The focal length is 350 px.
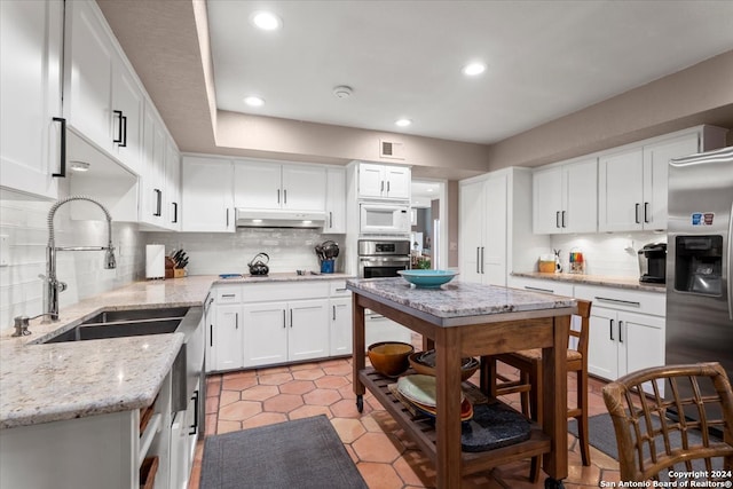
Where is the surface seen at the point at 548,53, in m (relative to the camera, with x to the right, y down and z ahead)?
(1.25, -1.32, 2.42)

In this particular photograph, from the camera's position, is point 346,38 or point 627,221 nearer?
point 346,38

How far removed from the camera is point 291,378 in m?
3.27

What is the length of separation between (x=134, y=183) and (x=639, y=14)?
3124 mm

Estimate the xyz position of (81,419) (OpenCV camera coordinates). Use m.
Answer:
(-0.60, 0.37, 0.73)

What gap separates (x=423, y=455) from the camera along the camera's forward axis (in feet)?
6.84

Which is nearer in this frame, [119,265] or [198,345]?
[198,345]

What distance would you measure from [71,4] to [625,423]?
209cm

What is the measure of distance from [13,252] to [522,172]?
4463 millimetres

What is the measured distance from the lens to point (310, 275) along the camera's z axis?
388 centimetres

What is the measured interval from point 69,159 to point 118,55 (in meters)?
0.57

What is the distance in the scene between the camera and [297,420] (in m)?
2.46

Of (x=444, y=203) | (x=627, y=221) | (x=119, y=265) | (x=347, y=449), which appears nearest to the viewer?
(x=347, y=449)

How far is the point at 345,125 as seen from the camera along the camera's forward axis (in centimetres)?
381

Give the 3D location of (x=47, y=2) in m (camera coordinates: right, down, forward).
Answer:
(-1.01, -0.76, 1.11)

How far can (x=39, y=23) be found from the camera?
1.07 metres

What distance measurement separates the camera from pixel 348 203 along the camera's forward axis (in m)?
4.14

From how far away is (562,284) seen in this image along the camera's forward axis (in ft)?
11.6

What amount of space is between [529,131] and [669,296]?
2.18m

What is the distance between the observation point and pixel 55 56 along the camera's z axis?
1.16m

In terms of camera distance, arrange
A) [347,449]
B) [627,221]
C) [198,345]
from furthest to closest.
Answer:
[627,221], [347,449], [198,345]

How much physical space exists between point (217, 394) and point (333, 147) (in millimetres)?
2612

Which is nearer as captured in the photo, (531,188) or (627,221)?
(627,221)
